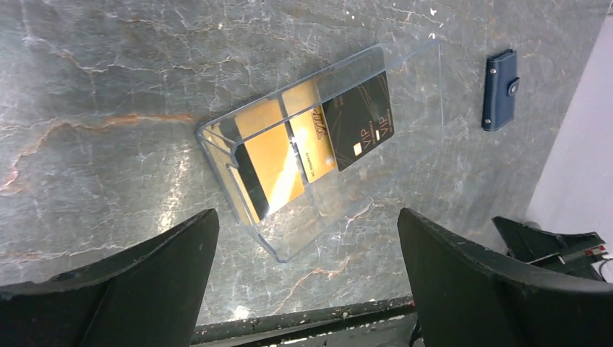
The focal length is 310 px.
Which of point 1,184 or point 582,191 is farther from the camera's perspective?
point 582,191

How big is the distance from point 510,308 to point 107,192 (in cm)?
21.2

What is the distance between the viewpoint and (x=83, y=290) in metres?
0.06

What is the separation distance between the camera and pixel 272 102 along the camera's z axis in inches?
9.38

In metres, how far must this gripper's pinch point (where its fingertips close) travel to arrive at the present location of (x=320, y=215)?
0.17

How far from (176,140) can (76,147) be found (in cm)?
5.4

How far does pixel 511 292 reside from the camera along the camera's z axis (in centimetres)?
6.5

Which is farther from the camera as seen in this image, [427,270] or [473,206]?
[473,206]

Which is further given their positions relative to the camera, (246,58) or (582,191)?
(582,191)

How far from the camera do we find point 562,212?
2.364 ft

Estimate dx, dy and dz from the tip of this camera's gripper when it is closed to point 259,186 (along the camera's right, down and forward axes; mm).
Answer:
(-39, -9, 99)

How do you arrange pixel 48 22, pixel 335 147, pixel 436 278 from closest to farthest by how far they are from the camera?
pixel 436 278 → pixel 48 22 → pixel 335 147

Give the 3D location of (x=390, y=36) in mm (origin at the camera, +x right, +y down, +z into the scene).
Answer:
(77, -135, 304)

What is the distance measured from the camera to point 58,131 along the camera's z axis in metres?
0.17

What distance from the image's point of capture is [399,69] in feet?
1.07

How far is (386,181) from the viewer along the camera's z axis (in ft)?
1.20

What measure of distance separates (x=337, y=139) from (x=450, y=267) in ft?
0.62

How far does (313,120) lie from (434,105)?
0.660ft

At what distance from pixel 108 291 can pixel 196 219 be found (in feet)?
0.18

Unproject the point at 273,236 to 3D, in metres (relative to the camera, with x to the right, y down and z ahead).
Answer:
(-0.035, 0.055, 0.285)

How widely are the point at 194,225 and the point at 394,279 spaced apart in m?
0.39

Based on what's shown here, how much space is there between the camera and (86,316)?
0.06m

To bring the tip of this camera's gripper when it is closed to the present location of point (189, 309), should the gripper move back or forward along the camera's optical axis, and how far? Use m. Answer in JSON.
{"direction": "back", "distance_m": 0.038}

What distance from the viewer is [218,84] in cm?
21.6

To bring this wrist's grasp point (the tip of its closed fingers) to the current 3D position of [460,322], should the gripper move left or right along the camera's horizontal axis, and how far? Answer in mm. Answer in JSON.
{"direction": "right", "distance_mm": 43}

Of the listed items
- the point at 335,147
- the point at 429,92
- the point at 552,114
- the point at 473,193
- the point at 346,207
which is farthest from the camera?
the point at 552,114

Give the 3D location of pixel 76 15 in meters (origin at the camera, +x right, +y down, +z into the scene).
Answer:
(-0.122, -0.083, 0.161)
